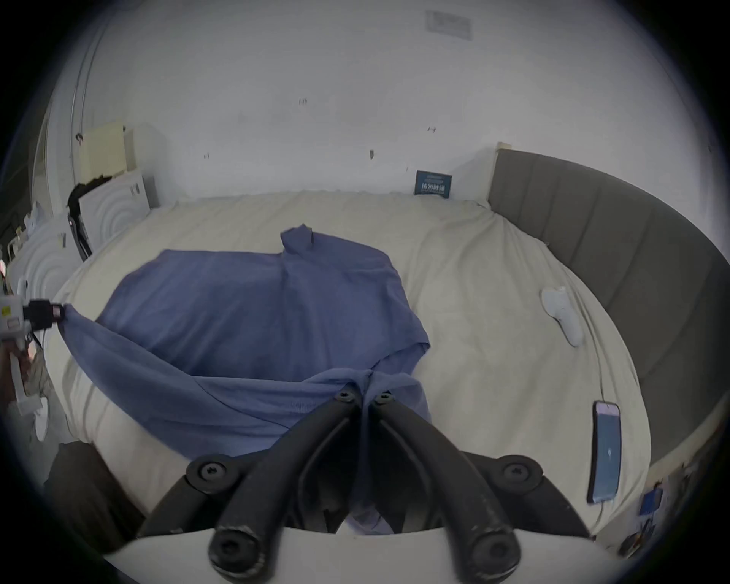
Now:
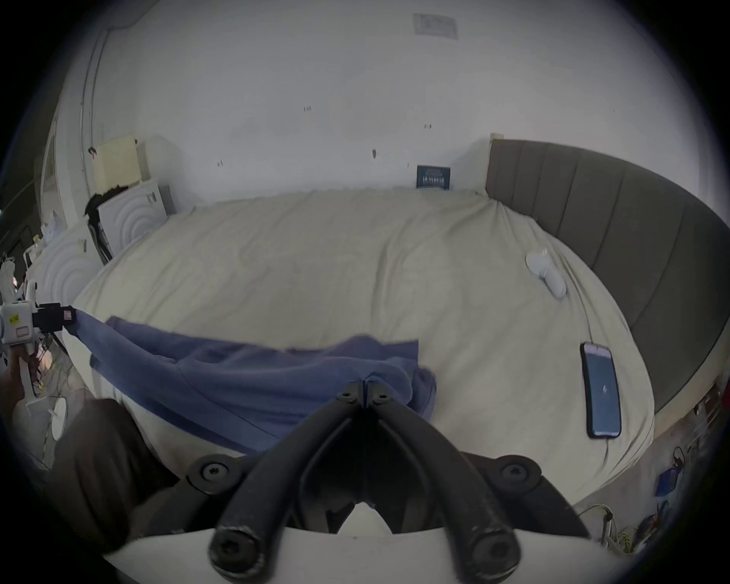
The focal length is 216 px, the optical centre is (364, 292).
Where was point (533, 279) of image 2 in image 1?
[547, 318]
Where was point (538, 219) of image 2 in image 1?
[549, 245]
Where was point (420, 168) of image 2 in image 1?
[420, 173]
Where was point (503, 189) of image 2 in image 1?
[509, 204]
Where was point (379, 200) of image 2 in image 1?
[375, 208]
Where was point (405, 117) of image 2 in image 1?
[409, 118]
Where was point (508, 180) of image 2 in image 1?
[516, 195]
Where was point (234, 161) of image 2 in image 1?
[222, 154]
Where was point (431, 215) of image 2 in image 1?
[435, 232]
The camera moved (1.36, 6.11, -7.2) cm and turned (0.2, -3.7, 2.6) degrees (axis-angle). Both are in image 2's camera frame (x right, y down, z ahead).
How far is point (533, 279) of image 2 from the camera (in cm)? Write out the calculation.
Same point in image 1: (547, 318)
Lens distortion: too large to triangulate
Depth ≈ 33.8 cm
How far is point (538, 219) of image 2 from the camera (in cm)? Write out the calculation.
Same point in image 1: (549, 245)
Lens distortion: too large to triangulate
Depth ≈ 49.0 cm
